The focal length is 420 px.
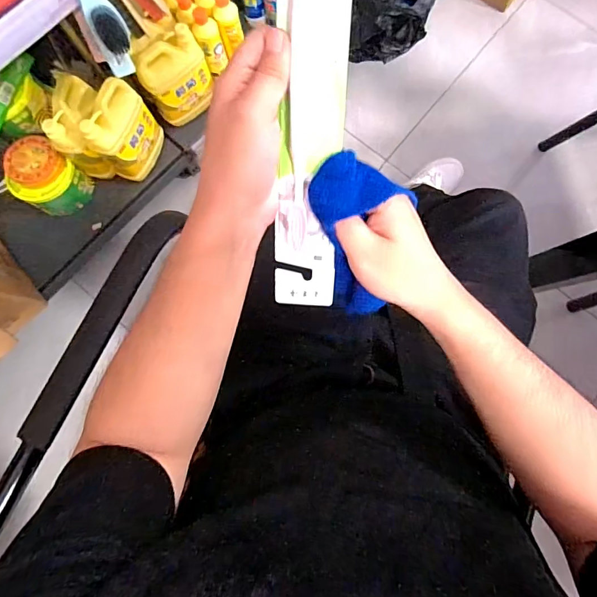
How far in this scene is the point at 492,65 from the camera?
1.142m

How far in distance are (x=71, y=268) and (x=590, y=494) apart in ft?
3.464

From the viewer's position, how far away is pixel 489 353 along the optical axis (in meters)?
0.291

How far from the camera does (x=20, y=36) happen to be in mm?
564

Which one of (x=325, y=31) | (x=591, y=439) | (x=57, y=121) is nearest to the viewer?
(x=325, y=31)

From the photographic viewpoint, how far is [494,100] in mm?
1142

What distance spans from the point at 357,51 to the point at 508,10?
1.849 ft

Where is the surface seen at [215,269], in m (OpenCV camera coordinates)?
(-0.054, -0.022, 0.284)

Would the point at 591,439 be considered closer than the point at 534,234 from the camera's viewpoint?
Yes

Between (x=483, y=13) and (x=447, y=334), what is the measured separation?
1317mm

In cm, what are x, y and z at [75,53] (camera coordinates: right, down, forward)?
(-49.4, -55.1, 90.0)

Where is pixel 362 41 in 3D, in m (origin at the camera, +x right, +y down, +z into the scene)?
(0.168, -0.667, 0.993)

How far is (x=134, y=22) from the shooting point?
0.661 meters

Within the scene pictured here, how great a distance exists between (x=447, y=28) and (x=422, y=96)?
0.223m

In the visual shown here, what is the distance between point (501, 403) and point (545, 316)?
2.947ft

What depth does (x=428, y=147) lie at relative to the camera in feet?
3.689

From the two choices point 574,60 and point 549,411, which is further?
point 574,60

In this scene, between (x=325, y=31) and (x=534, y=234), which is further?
(x=534, y=234)

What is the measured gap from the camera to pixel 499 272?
53.4 centimetres

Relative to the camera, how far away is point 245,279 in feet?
1.032

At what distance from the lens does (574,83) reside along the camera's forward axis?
1126mm

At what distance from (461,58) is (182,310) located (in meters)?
1.241

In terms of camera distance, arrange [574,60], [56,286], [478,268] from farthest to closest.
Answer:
[574,60] > [56,286] > [478,268]
